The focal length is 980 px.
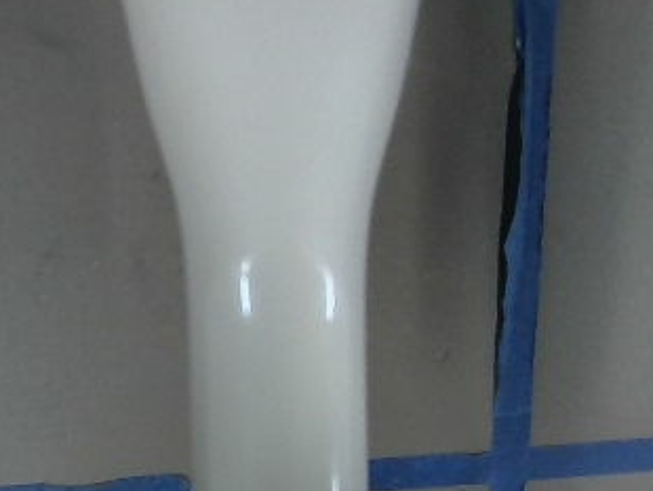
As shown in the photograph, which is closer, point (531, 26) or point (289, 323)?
point (289, 323)

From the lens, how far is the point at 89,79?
219 millimetres

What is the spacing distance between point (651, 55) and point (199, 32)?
0.15 meters

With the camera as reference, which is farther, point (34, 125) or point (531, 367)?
point (531, 367)

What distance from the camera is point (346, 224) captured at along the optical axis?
128mm

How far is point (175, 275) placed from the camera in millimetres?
234

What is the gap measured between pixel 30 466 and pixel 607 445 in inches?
5.96

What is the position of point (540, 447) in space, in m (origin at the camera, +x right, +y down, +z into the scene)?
(0.056, 0.053, 0.262)

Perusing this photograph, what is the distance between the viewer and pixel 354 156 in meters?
0.13

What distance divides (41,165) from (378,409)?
0.340ft

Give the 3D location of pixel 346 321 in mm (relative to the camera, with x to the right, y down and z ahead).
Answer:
(3, 10, 128)

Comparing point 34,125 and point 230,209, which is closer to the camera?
point 230,209

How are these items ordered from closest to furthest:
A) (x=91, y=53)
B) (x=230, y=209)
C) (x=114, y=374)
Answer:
(x=230, y=209), (x=91, y=53), (x=114, y=374)

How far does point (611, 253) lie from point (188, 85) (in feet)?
0.51

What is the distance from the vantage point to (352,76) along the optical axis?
0.413ft

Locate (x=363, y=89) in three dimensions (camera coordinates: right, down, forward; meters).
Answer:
(0.004, -0.019, 0.127)

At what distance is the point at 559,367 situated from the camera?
10.08 inches

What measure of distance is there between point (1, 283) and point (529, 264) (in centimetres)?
12.8

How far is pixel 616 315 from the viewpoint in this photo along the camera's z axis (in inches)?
10.02

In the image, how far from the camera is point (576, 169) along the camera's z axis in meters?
0.24

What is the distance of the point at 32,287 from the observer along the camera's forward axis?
0.23 metres

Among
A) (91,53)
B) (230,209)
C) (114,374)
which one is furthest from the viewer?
(114,374)

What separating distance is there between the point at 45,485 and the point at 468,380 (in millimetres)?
112
